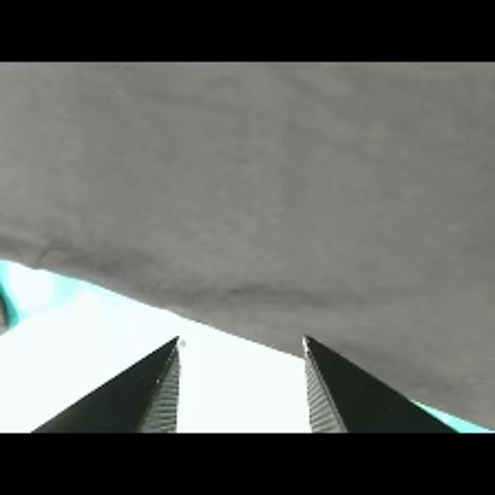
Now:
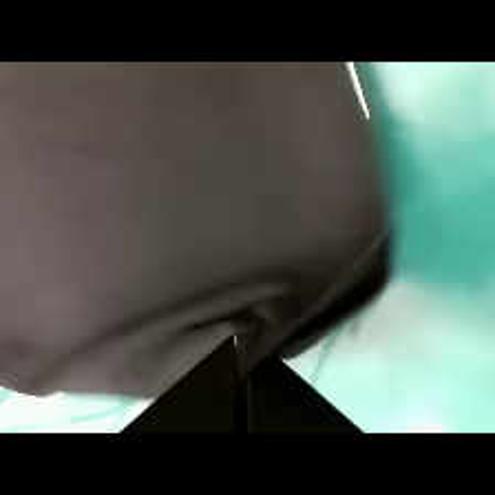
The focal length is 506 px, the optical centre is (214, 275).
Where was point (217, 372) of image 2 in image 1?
on the gripper
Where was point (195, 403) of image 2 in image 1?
on the gripper
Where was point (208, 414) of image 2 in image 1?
on the gripper
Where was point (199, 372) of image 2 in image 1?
on the gripper
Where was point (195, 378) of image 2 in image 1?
on the gripper
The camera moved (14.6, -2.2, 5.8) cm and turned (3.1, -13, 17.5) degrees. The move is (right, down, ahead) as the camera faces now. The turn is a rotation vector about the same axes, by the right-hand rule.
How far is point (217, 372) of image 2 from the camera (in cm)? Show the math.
In image 1: it moves with the camera, so can't triangulate
Estimated depth ≈ 13.5 cm
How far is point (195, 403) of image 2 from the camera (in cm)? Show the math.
In image 1: it moves with the camera, so can't triangulate
Estimated depth ≈ 11.8 cm
